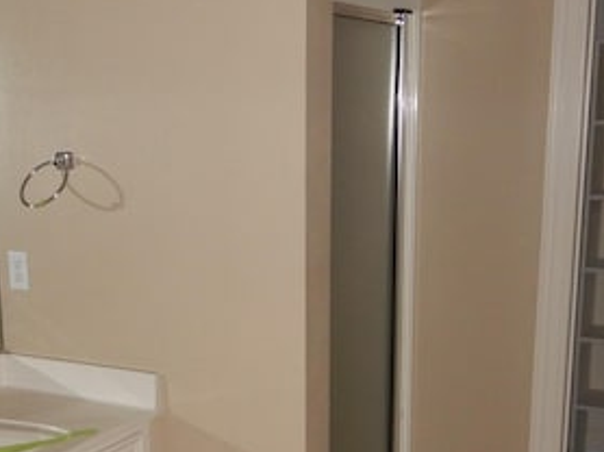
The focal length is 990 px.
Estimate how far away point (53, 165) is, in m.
2.658
